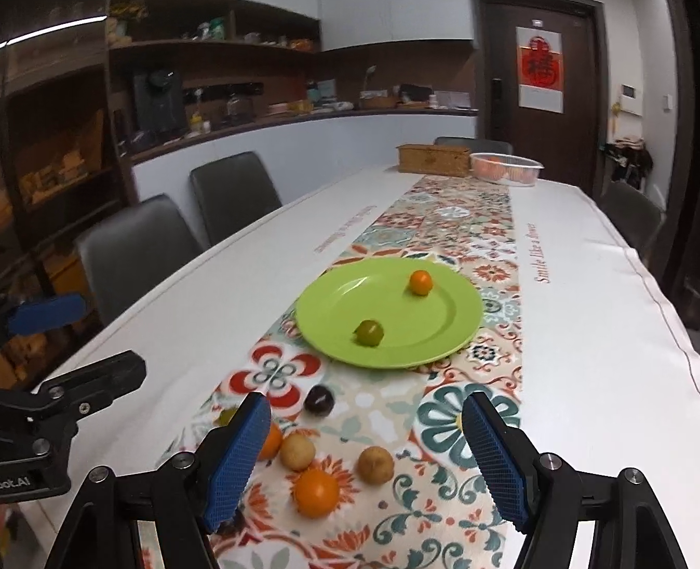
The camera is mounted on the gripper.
what is distance of point 251,452 to the camera
A rough figure will do.
9 cm
depth from camera for point 340,219
A rough figure will do.
70 cm
Give me the range from the camera to point 513,111. A rough figure will do.
190 cm
Compare the depth of point 488,85 and point 216,279; which is closer to the camera?
Point 216,279
What is the distance between the camera and point 402,51? A rough figure will do.
184 cm
How far does point 488,85 sit from point 251,452? A rough figure will do.
251 cm
Can you tell how far point 367,161 is from the camera? A rough figure will do.
212 cm
